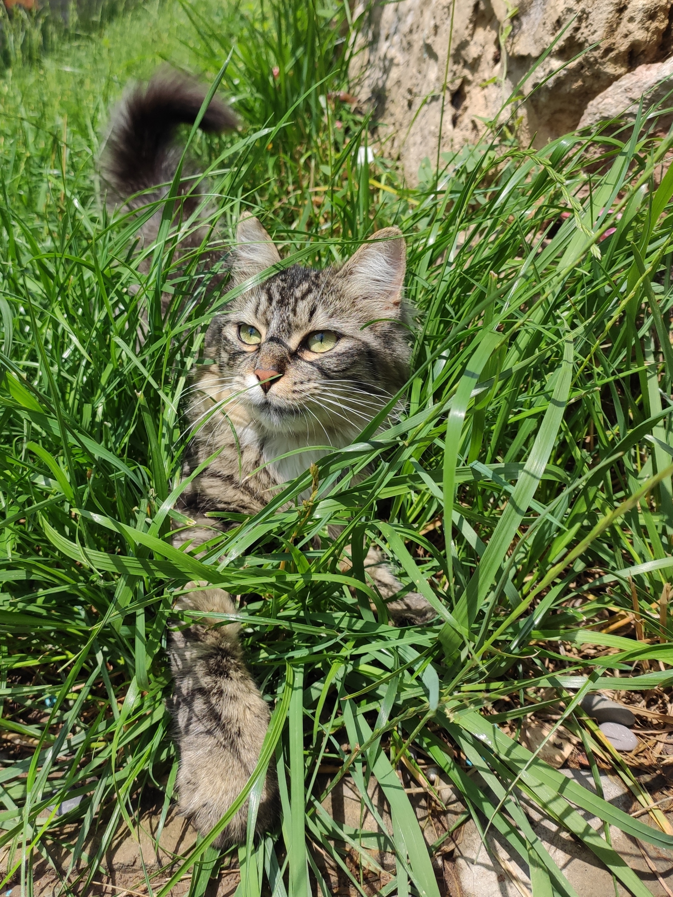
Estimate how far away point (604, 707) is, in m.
0.284
